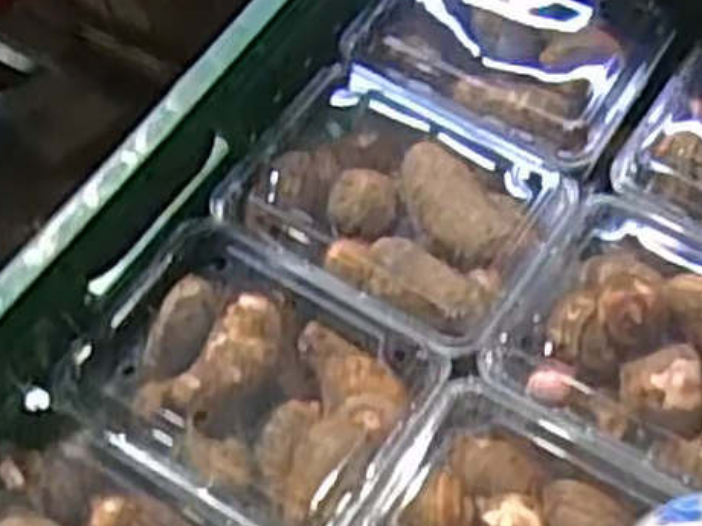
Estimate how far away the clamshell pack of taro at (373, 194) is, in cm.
64.3
